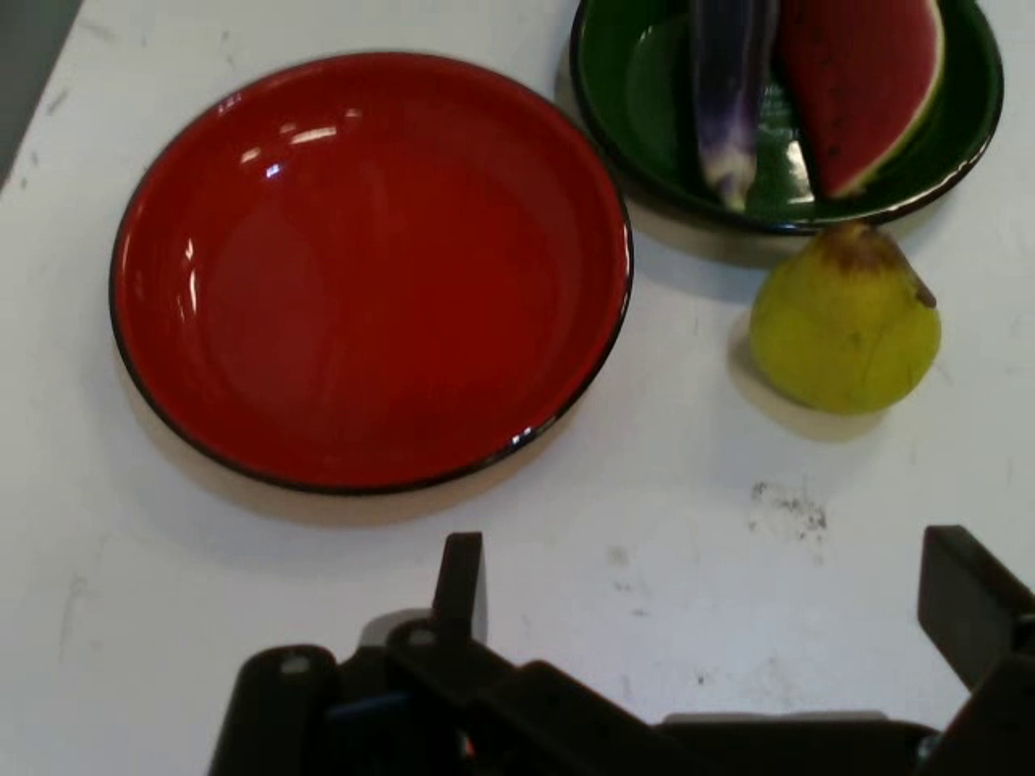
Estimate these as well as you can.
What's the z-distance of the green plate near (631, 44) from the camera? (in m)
0.554 meters
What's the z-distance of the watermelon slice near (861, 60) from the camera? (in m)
0.509 meters
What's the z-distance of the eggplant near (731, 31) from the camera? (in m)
0.509 meters
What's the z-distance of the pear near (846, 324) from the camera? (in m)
0.407 meters
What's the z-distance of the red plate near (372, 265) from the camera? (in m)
0.499 meters
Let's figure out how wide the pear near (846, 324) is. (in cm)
8.1 centimeters
